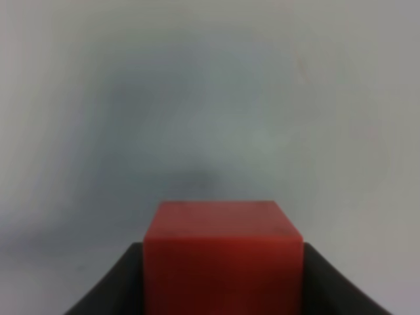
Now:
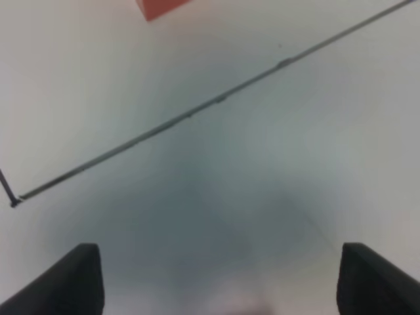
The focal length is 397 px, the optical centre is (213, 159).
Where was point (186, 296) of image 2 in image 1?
[195, 84]
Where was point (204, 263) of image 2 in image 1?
[217, 64]
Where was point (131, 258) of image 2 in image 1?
[154, 37]
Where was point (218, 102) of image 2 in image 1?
out of view
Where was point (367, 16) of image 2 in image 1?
out of view
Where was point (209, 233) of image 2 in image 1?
[227, 41]
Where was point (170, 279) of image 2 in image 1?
[185, 66]
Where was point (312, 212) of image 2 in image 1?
[315, 51]
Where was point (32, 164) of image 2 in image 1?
out of view
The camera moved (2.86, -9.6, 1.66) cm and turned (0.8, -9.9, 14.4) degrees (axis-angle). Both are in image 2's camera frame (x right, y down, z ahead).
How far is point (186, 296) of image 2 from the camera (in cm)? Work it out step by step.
In image 1: (195, 84)
Lens distortion: small
Without the rotation = (195, 84) rotated by (-0.8, 9.9, -14.4) degrees = (246, 88)
Disparity in y = 88 - 296 = -208 px
Pixels from centre = 88 - 159 = -71 px
Depth = (focal length * move down - pixels from centre * move ahead) / disparity = (397 * (-9.6) - (-71) * 1.66) / (-208) = (-3811.2 - (-117.86)) / (-208) = -3693.34 / (-208) = 17.8 cm
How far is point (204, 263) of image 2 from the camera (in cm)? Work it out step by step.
In image 1: (217, 64)
Lens distortion: small
Without the rotation = (217, 64) rotated by (-0.8, 9.9, -14.4) degrees = (262, 62)
Disparity in y = 62 - 263 = -201 px
Pixels from centre = 62 - 159 = -97 px
Depth = (focal length * move down - pixels from centre * move ahead) / disparity = (397 * (-9.6) - (-97) * 1.66) / (-201) = (-3811.2 - (-161.02)) / (-201) = -3650.18 / (-201) = 18.2 cm
